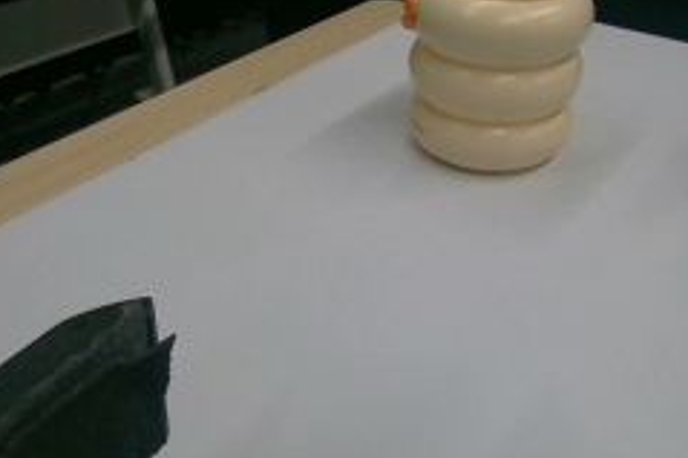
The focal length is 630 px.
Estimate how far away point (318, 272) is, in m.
0.309
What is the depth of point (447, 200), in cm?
35.6
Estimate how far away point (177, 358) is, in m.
0.267
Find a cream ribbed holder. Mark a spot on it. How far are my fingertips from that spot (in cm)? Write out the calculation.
Where the fingertips would meet: at (465, 321), depth ≈ 11.4 cm
Cream ribbed holder: at (499, 15), depth ≈ 31.4 cm
Ahead = object depth − fingertip depth = 31.4 − 11.4 = 20.0 cm
Right of the fingertips ≈ 3.5 cm
Down from the fingertips ≈ -14.1 cm
Straight-line distance = √(ahead² + right² + down²) = √(20.0² + 3.5² + (-14.1)²) = 24.7 cm
